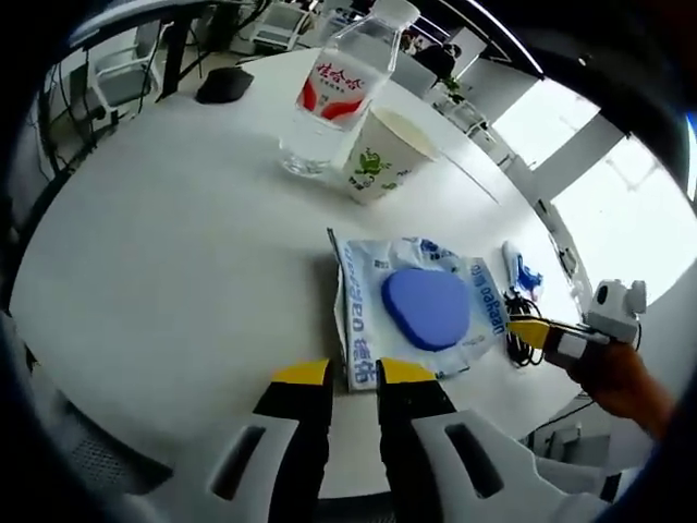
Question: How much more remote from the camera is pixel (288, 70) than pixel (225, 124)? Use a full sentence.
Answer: Pixel (288, 70) is farther from the camera than pixel (225, 124) by 5.8 in.

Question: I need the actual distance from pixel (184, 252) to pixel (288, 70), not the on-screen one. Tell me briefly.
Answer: distance from pixel (184, 252) to pixel (288, 70) is roughly 16.9 in

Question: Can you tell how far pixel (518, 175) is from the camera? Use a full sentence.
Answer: Relative to the camera, pixel (518, 175) sits at a depth of 51.3 in.

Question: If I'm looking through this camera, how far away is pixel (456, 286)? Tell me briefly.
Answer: Pixel (456, 286) lies at roughly 8.2 in from the camera.

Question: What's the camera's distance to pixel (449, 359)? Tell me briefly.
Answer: Pixel (449, 359) has a depth from the camera of 6.8 in.

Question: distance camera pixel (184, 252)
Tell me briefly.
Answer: The camera's distance to pixel (184, 252) comes out to 4.6 in.

